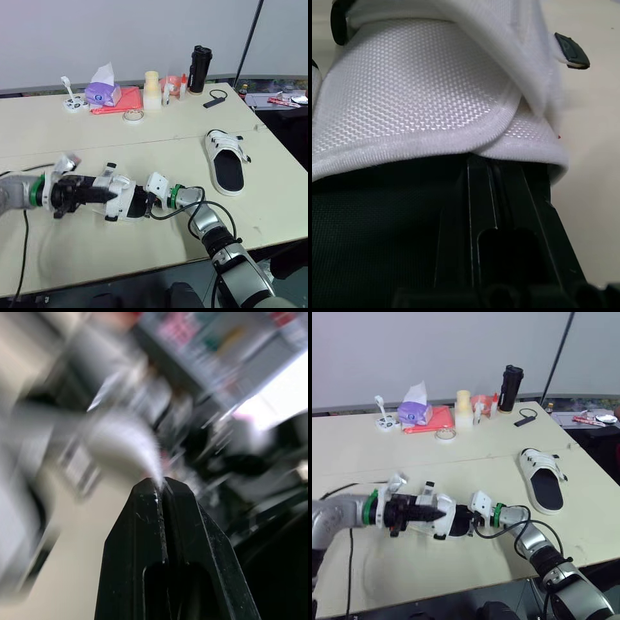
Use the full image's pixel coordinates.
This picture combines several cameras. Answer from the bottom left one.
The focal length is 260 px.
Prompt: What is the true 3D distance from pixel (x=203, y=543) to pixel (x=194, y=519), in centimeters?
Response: They're about 0.8 centimeters apart.

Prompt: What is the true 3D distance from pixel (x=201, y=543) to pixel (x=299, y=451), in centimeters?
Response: They're about 28.2 centimeters apart.

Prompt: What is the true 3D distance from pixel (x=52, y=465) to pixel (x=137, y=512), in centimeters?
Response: They're about 19.6 centimeters apart.

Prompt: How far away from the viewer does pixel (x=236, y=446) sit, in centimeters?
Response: It's roughly 31.7 centimeters from the lens.

